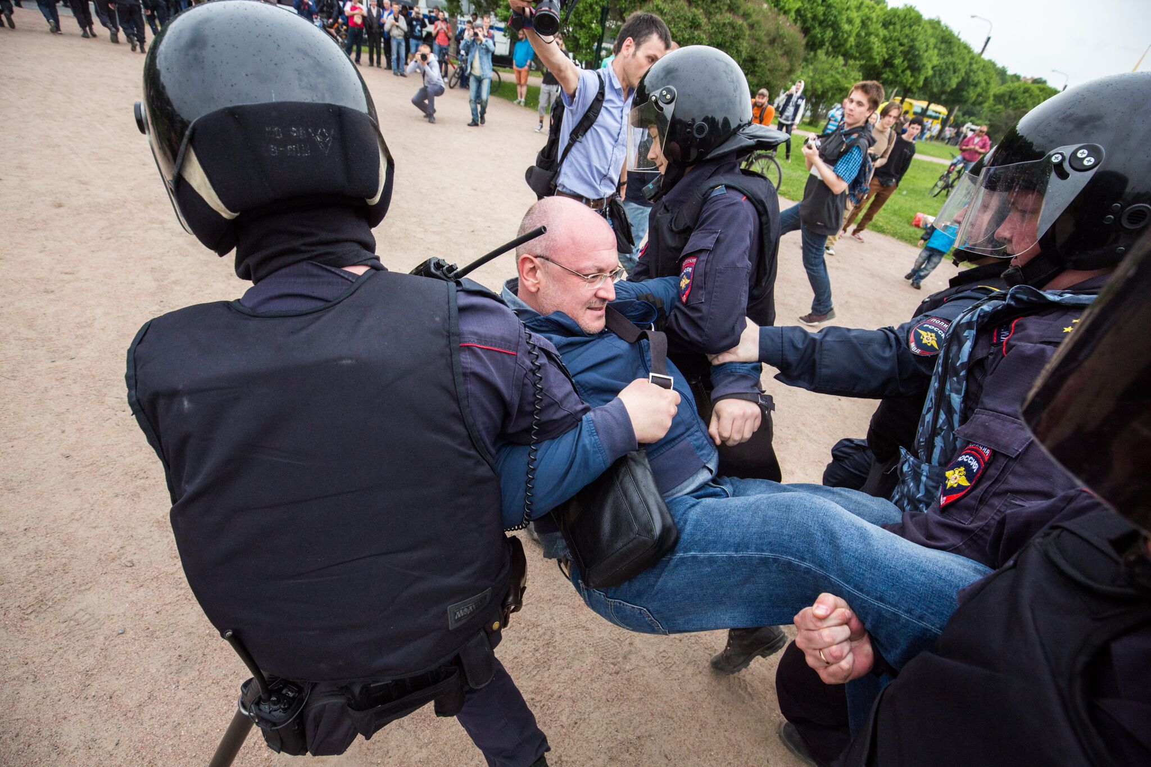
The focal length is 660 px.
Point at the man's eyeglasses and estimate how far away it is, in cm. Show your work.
Pixel: (590, 278)
Edges: (535, 257), (618, 281)
Apparent size = sqrt((618 - 535)^2 + (281 - 257)^2) = 86 px
True size: about 15.2 cm
Distance from the camera = focal length * true size / apparent size = 660 * 15.2 / 86 = 116.7 cm
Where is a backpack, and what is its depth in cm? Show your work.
Pixel: (552, 147)
Edges: (532, 190), (602, 76)
Apparent size = sqrt((602 - 532)^2 + (190 - 76)^2) = 134 px
True size: about 48.3 cm
Distance from the camera = focal length * true size / apparent size = 660 * 48.3 / 134 = 237.9 cm
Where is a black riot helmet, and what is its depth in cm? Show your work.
Pixel: (693, 113)
Edges: (628, 137), (750, 91)
Apparent size = sqrt((750 - 628)^2 + (137 - 91)^2) = 130 px
True size: about 27.7 cm
Distance from the camera = focal length * true size / apparent size = 660 * 27.7 / 130 = 140.6 cm
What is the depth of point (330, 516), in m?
0.789
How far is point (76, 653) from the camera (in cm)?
130.6
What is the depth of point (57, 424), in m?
1.760
